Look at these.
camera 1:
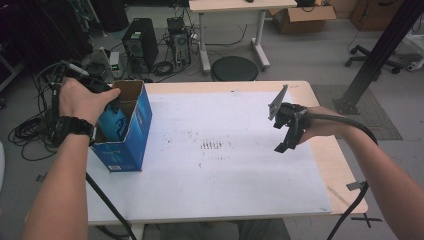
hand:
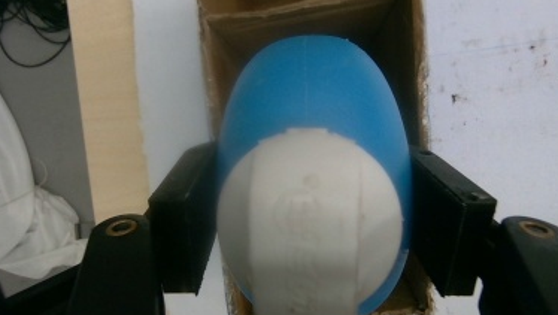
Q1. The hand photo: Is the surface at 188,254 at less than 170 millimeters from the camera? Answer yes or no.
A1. Yes

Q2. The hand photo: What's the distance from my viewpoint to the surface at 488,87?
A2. I'd estimate 289 millimeters.

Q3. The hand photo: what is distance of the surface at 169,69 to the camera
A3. That's 329 millimeters.

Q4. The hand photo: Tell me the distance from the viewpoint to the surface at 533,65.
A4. It's 283 millimeters away.

